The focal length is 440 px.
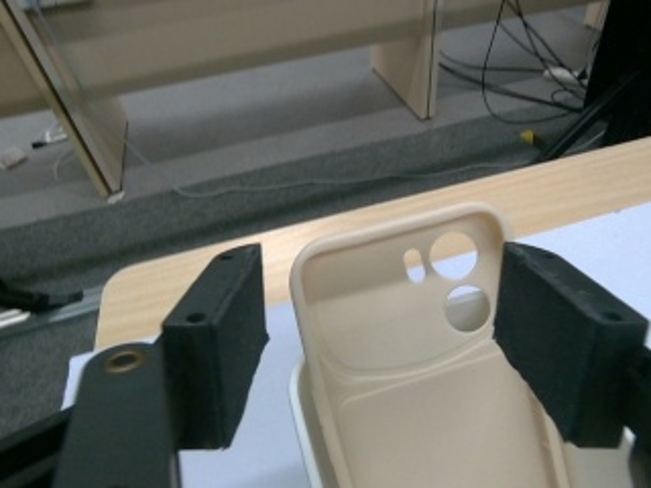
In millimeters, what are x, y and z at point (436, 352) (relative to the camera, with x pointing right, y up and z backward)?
(42, -41, -165)

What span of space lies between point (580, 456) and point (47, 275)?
144.3cm

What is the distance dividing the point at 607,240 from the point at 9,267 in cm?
152.8

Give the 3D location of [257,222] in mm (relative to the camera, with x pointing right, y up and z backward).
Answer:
(-207, 65, -1365)

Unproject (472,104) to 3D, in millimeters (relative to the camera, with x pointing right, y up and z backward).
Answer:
(588, 555, -1728)

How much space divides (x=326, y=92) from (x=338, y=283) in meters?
1.901

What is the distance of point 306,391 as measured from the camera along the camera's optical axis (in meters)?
0.154

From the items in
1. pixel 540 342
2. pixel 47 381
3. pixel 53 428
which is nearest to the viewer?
pixel 53 428

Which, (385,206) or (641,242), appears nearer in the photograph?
(641,242)

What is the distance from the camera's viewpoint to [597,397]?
7.0 centimetres

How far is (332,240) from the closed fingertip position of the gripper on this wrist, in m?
0.044

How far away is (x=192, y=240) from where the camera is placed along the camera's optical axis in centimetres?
133.5

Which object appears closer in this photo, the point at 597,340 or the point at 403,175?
the point at 597,340

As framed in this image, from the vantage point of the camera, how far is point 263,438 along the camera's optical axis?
238 mm

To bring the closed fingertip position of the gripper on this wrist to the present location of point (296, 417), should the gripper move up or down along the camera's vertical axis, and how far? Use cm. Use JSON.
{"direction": "down", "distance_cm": 4.9}

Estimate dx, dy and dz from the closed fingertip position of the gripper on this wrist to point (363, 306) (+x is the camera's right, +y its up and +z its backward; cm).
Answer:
(-0.1, -1.5, -4.8)

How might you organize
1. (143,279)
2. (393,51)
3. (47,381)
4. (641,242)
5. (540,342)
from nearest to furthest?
(540,342)
(641,242)
(143,279)
(47,381)
(393,51)

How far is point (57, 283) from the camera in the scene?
49.88 inches

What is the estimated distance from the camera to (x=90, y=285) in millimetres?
1250

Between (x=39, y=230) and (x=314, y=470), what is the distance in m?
1.587

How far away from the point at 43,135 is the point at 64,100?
28.06 inches

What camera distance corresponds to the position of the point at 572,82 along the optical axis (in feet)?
5.354

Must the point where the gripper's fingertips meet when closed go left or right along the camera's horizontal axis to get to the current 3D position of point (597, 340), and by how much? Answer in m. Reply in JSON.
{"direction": "right", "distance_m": 0.029}

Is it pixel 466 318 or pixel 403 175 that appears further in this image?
pixel 403 175

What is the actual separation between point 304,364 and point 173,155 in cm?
165.7

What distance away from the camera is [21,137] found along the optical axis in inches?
73.22

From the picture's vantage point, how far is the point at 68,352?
1119 mm
